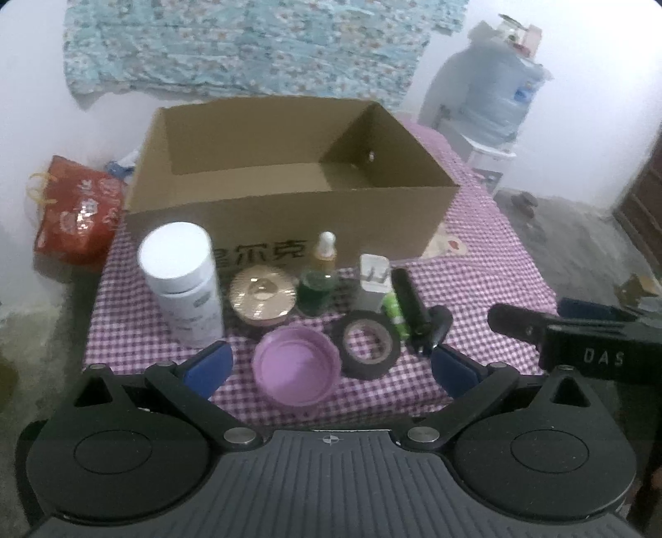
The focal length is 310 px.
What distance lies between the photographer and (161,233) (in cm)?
19.0

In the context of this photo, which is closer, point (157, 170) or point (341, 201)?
point (341, 201)

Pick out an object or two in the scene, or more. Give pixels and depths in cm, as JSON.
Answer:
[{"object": "black tape roll", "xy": [368, 344], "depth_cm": 27.9}, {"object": "green dropper bottle", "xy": [321, 282], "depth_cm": 25.5}, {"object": "purple lid", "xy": [296, 366], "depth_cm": 25.6}, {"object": "white pill bottle", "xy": [182, 282], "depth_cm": 18.0}, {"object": "red bag", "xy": [75, 211], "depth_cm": 54.1}, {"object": "gold-lidded jar", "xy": [263, 296], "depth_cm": 24.8}]

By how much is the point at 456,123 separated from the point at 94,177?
1.257 metres

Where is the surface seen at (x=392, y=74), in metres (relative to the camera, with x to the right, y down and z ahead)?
(0.209, -0.706, 0.927)

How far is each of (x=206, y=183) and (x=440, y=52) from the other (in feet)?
3.337

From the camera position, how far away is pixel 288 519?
1.52 inches

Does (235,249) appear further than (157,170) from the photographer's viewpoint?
No

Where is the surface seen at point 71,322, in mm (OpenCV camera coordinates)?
(-767, 144, 662)

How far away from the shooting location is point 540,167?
1379 mm

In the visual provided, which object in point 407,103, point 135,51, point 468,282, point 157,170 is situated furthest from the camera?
point 407,103

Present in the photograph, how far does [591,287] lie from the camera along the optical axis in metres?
1.171

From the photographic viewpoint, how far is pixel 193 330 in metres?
0.225

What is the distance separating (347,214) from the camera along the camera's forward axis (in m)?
0.266

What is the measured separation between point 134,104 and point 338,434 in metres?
1.187

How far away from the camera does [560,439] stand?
0.048 metres

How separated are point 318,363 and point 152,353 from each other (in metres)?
0.151

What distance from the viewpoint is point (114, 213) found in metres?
0.650
